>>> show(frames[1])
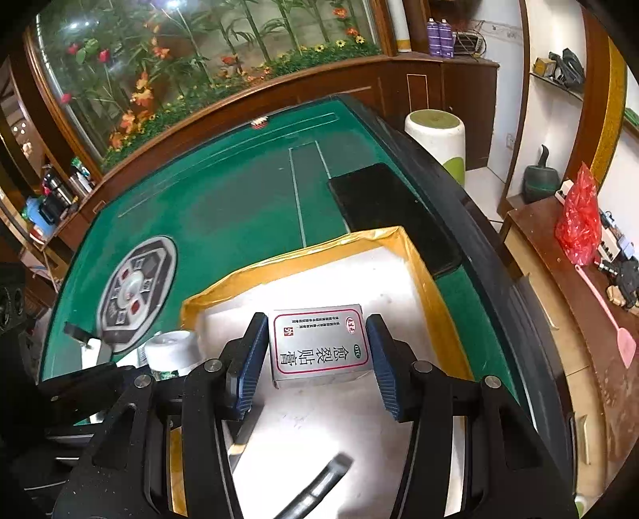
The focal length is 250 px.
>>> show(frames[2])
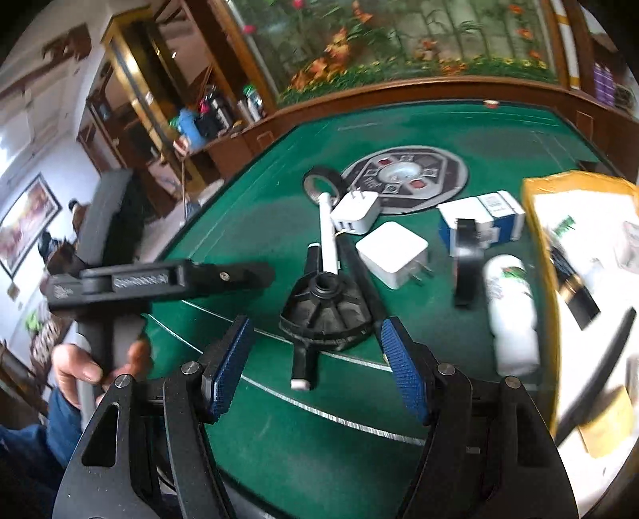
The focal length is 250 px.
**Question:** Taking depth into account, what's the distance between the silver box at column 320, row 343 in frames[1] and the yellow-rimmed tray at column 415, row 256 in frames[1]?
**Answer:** Best guess: 7.7 centimetres.

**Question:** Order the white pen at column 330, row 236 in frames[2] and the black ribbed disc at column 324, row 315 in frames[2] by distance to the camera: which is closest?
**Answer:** the black ribbed disc

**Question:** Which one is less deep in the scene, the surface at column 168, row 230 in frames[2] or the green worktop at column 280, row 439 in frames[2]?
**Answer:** The green worktop at column 280, row 439 in frames[2] is in front.

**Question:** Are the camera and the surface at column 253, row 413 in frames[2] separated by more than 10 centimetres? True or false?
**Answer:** true

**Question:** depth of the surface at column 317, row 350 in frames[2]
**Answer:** Its depth is about 18.2 centimetres.

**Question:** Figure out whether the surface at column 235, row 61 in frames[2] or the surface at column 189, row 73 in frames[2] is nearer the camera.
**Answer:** The surface at column 235, row 61 in frames[2], it seems.

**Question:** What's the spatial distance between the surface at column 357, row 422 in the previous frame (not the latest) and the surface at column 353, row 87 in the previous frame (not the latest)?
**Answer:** roughly 127.5 centimetres

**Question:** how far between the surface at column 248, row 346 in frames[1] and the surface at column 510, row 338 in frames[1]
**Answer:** It comes to 17.3 centimetres.

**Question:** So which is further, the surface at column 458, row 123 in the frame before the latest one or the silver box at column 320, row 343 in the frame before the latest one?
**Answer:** The surface at column 458, row 123 in the frame before the latest one is farther.

